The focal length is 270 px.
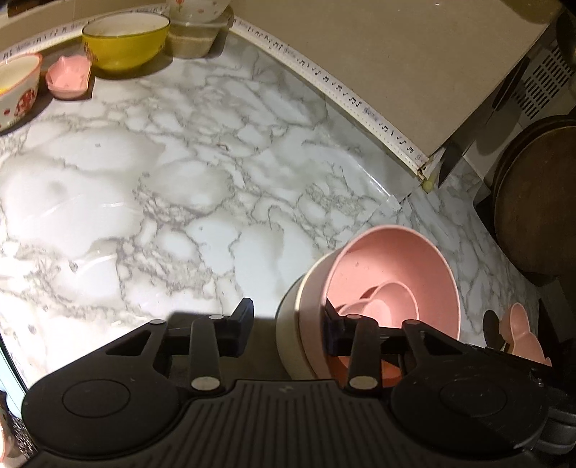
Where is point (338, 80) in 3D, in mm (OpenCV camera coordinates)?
(71, -213, 311)

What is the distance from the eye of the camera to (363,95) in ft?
0.992

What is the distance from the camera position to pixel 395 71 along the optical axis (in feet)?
0.839

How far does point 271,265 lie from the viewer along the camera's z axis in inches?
8.87

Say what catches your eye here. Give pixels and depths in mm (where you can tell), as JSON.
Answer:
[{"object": "yellow bowl", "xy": [126, 43], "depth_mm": 216}, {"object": "mushroom-print bowl", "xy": [16, 86]}, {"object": "pink bowl", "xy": [392, 266], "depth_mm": 182}, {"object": "cream bowl", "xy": [291, 324]}, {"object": "small heart-shaped pink dish", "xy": [381, 298], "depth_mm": 181}, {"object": "brown round board", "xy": [536, 194]}]

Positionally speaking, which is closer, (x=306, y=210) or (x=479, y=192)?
(x=306, y=210)

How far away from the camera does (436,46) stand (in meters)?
0.205

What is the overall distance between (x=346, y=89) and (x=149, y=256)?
1.009ft

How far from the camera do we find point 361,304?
0.174 m

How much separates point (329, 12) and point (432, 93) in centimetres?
17.0

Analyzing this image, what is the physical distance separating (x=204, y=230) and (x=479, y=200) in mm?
536

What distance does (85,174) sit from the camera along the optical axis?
7.67 inches

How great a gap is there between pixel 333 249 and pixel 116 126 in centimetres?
26.7

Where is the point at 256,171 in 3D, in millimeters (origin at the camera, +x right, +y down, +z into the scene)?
(-29, -70, 271)

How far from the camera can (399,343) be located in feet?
0.287

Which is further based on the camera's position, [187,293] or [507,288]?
[507,288]

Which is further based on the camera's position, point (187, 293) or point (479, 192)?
point (479, 192)

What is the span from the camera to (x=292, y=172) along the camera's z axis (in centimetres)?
29.1
